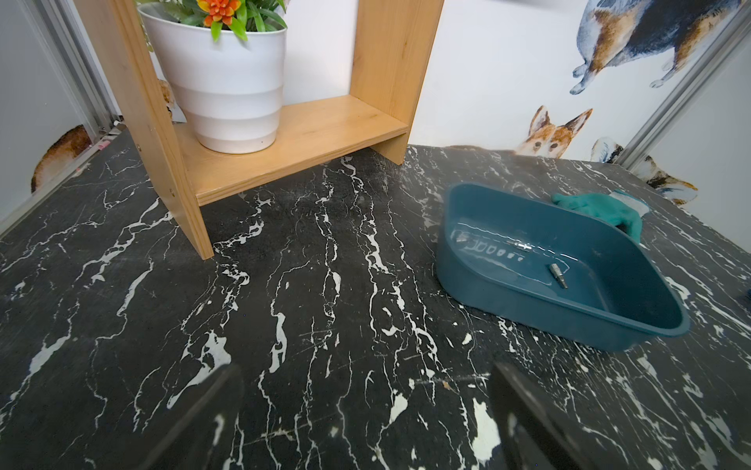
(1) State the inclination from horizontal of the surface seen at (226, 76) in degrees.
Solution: 80
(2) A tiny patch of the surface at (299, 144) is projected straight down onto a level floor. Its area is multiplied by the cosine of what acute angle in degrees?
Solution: 2
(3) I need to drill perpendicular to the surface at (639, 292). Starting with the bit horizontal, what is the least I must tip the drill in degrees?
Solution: 4
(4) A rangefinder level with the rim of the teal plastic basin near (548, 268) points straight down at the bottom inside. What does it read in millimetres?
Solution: 61
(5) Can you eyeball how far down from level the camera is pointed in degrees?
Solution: 43
